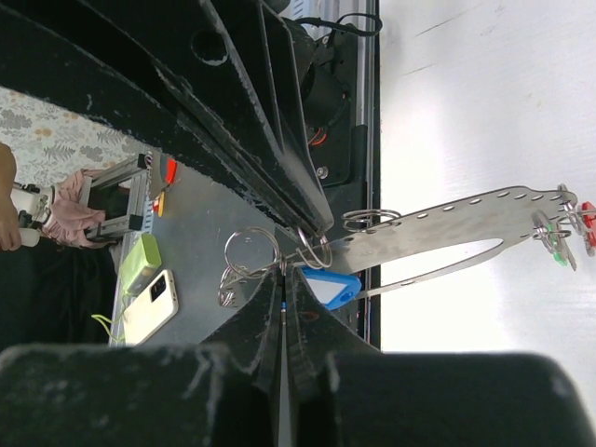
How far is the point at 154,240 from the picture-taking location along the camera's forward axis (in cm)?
71.0

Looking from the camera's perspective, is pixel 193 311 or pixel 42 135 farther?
pixel 42 135

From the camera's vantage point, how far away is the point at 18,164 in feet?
6.780

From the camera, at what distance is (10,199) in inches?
34.56

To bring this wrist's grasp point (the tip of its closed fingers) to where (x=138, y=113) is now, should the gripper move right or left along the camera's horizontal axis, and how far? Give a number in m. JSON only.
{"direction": "left", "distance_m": 0.038}

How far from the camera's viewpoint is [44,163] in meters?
2.133

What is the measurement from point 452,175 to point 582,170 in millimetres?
96

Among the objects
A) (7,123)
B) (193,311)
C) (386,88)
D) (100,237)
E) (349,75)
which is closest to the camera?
(386,88)

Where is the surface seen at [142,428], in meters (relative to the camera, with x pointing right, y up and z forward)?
(-0.011, -0.015, 0.029)

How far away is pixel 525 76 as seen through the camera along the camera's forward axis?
33.4 cm

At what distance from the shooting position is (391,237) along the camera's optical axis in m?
0.162

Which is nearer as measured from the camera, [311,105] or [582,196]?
[582,196]

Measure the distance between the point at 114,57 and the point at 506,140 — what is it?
12.79 inches

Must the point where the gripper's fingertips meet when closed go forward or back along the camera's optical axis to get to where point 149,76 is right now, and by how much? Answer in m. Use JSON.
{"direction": "back", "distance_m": 0.050}

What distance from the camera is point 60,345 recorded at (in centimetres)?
89.6

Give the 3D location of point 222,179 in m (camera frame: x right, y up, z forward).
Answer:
(-0.024, 0.014, 0.128)

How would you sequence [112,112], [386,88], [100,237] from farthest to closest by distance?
[100,237], [386,88], [112,112]

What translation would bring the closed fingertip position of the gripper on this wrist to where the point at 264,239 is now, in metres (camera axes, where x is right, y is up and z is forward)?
(-0.038, -0.002, 0.365)

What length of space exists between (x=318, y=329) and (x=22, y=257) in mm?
1052

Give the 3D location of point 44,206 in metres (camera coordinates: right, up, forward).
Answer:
(-0.587, 0.040, 0.909)

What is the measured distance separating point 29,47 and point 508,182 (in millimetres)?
332

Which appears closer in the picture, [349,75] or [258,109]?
[258,109]

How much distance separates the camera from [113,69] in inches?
3.71

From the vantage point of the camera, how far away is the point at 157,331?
2.130 feet

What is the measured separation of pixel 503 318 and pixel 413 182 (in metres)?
0.143

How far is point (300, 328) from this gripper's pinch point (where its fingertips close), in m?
0.062

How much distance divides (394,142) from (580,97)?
15.6cm
